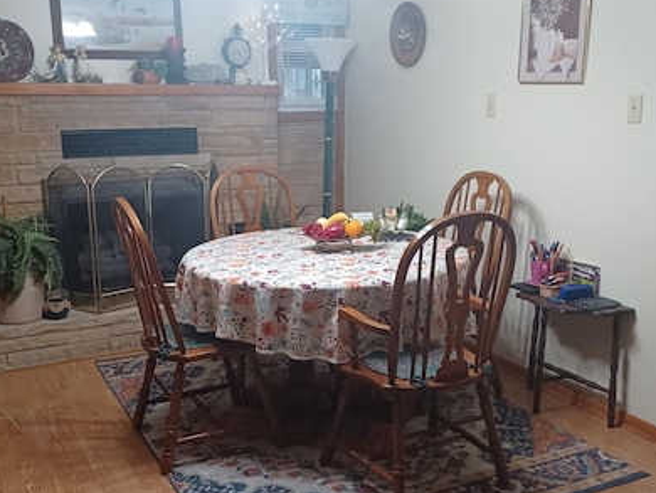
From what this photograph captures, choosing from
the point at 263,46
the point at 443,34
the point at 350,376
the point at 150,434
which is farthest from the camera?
the point at 263,46

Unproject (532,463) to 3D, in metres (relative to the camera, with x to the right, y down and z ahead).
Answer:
(0.73, 0.77, 2.69)

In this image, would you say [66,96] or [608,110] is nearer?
[608,110]

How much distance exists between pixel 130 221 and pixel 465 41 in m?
2.08

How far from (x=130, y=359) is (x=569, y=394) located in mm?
2118

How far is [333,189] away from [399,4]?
4.24 feet

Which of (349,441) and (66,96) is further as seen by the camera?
(66,96)

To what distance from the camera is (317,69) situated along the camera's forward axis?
4.97m

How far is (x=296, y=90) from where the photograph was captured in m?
4.96

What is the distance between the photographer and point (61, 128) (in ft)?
13.3

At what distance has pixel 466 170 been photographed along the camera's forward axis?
12.7 ft

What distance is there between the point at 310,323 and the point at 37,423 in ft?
4.42

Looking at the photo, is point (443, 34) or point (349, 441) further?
point (443, 34)

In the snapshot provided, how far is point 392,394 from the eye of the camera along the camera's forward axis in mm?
2313

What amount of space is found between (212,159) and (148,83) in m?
0.54

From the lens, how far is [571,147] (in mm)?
3219

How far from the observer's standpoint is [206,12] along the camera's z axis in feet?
14.9

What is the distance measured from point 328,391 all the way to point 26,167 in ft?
6.61

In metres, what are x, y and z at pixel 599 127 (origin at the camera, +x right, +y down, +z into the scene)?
(1.08, -0.47, 3.08)

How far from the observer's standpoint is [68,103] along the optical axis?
4044 mm

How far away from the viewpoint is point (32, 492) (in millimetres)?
2523

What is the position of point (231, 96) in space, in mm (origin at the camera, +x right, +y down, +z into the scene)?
(-553, -853, 4429)

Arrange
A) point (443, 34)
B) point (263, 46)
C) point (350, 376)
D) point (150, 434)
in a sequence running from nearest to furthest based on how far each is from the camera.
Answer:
1. point (350, 376)
2. point (150, 434)
3. point (443, 34)
4. point (263, 46)
